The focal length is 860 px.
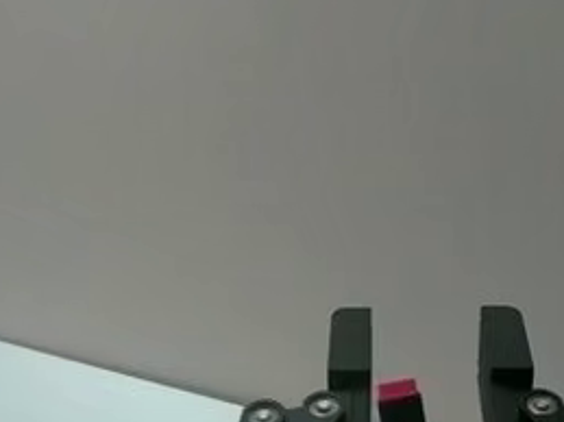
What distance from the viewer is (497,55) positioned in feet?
1.185

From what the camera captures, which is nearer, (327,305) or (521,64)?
(521,64)

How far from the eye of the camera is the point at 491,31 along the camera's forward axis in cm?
35.9

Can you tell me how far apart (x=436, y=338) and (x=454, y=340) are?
0.011 metres

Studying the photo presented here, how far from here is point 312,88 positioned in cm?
43.6

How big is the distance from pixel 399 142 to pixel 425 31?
0.059 meters

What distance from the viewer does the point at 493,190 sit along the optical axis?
0.389 metres

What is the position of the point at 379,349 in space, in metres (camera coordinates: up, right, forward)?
(-0.076, 0.055, 0.474)

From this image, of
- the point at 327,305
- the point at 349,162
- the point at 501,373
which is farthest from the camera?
the point at 327,305

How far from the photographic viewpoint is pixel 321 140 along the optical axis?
446mm

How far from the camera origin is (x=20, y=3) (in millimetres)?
566

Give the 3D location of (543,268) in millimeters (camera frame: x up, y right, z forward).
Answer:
(-27, 120, 387)

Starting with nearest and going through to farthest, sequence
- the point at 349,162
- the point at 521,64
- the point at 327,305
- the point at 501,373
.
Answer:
the point at 501,373 < the point at 521,64 < the point at 349,162 < the point at 327,305

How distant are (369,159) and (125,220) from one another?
21.3cm

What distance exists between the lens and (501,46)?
1.176ft

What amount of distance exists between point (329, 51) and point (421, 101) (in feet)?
0.181

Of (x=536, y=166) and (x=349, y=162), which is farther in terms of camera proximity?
(x=349, y=162)

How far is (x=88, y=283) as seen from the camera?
63.9cm

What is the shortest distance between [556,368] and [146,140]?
279 mm

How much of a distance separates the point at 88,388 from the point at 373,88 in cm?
34.1

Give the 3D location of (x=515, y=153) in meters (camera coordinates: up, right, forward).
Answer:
(0.026, 0.104, 0.374)

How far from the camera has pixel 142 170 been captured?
1.804 feet

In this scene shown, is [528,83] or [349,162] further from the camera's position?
[349,162]
